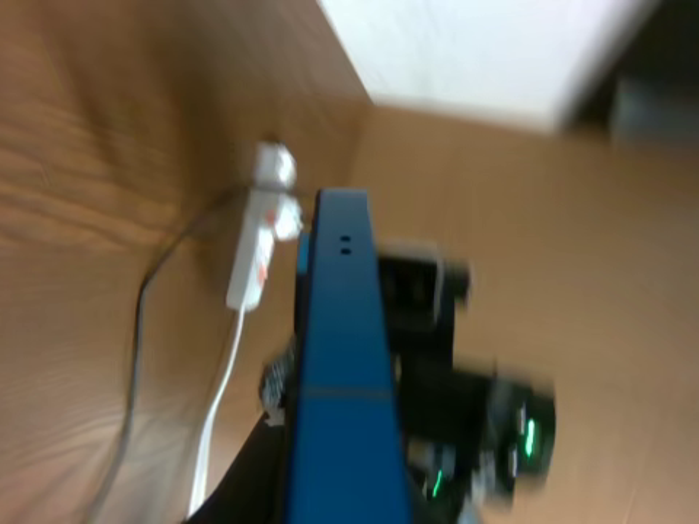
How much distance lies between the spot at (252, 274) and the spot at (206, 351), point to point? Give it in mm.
110 mm
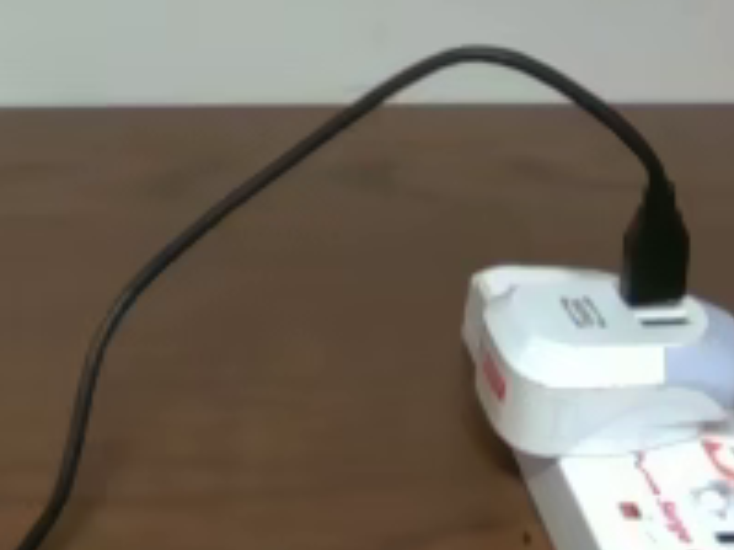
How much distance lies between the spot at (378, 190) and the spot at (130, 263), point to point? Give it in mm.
123 mm
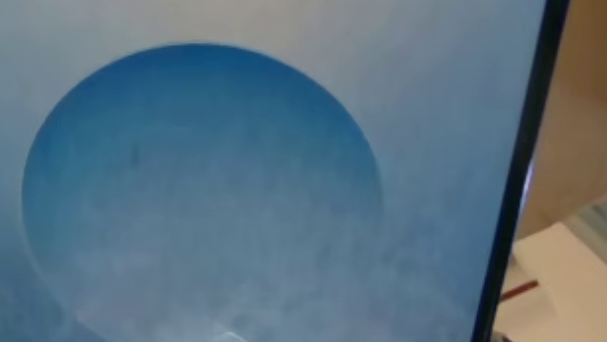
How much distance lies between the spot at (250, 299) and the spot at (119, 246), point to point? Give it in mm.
18 mm
